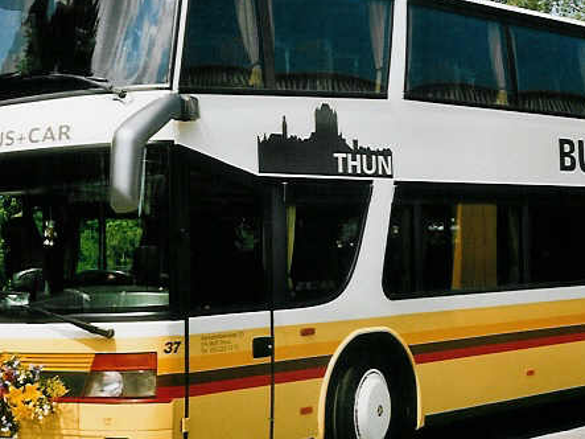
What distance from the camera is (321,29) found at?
32.3ft

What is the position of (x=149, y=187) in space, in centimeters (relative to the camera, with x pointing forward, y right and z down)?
(840, -91, -21)

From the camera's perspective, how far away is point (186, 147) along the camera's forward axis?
8.51m

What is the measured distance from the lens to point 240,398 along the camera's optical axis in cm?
880

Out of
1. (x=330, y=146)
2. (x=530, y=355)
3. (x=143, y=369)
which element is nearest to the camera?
(x=143, y=369)

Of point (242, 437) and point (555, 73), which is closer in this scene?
point (242, 437)

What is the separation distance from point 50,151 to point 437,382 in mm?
3847

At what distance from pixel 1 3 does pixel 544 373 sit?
19.0ft

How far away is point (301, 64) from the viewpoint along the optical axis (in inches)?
378

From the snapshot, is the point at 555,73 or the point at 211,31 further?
the point at 555,73

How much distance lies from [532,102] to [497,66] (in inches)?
24.3

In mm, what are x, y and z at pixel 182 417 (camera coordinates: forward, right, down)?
(8308, -684, 1236)

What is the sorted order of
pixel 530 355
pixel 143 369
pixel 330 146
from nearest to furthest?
pixel 143 369 → pixel 330 146 → pixel 530 355

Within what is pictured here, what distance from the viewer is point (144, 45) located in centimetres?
861

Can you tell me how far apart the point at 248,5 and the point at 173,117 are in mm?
1347

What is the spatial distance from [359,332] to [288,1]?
2531 millimetres

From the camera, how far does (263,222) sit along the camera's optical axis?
9.19m

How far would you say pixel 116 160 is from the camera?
7.47 metres

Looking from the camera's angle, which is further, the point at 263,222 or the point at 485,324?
the point at 485,324

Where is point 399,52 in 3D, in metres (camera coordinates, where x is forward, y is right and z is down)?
(10.58, 0.87, -1.36)

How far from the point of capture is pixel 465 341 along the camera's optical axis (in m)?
11.0

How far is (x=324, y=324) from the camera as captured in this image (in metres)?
9.58

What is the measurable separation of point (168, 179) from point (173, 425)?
5.07 ft
